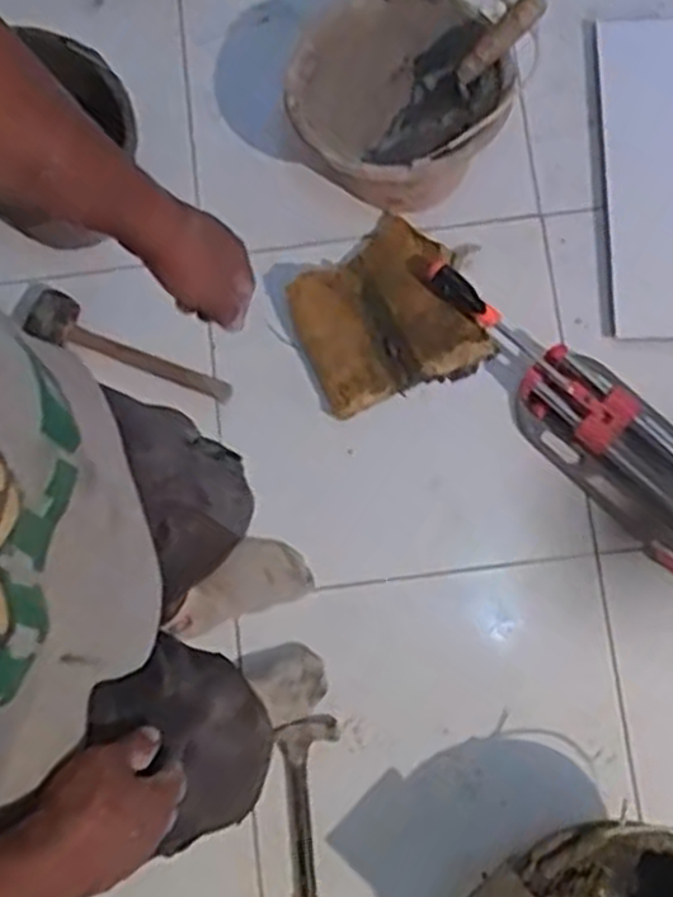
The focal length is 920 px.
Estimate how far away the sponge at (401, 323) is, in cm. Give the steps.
Opposite edges: (288, 314), (465, 251)
Physical size: about 26.7 cm
Size in the image = sqrt((465 - 288)^2 + (314 - 251)^2) = 188 px
Depth = focal length * physical size / size in the image = 920 * 26.7 / 188 = 130.7 cm
